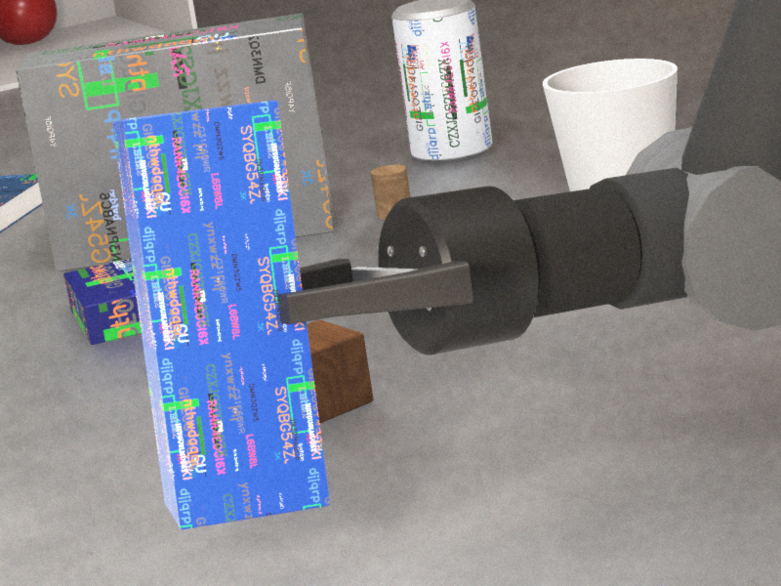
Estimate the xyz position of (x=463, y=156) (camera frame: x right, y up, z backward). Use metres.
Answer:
(0.058, 0.108, -1.637)

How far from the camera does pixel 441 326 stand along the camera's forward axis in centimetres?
96.9

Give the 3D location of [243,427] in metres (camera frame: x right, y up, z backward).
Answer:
(-0.065, -0.060, -0.917)

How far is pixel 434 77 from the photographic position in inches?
63.62

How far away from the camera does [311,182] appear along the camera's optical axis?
1.49 meters

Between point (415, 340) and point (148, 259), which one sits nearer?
point (148, 259)

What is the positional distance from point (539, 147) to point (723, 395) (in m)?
0.57

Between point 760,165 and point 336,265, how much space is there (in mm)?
215

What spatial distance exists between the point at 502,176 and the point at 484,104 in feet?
0.28

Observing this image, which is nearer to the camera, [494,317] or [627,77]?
[494,317]

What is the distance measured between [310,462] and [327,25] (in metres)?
1.39

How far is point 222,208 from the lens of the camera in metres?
0.91

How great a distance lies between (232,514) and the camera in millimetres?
918

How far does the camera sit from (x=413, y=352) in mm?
1240

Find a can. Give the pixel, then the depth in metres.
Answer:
[442,80], 1.616 metres

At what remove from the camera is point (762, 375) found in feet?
3.70

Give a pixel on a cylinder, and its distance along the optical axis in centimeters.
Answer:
(389, 188), 150.6 centimeters

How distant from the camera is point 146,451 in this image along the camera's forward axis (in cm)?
114.8

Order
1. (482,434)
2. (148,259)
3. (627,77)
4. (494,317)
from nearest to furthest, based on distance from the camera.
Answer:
1. (148,259)
2. (494,317)
3. (482,434)
4. (627,77)
